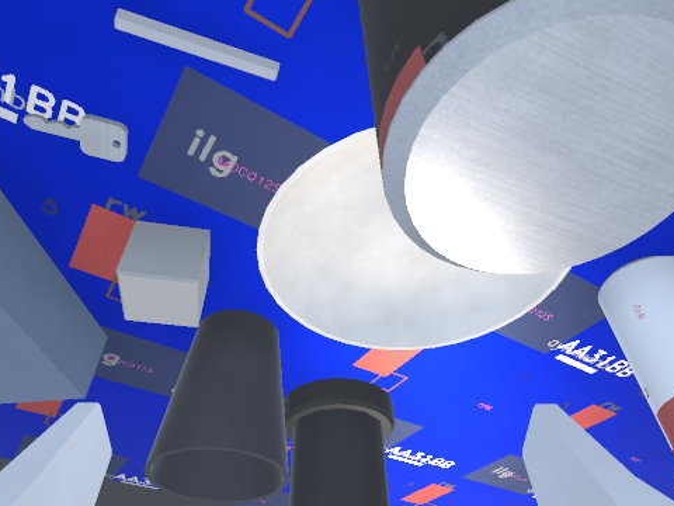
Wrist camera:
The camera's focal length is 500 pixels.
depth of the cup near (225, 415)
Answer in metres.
around 0.259 m

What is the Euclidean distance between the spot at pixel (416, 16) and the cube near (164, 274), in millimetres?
around 182 mm

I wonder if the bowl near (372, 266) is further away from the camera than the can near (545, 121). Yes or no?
yes

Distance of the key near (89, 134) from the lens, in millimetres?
around 223 mm

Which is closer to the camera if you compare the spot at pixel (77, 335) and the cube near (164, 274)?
the cube near (164, 274)

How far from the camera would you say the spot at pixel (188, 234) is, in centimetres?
around 26.3 cm

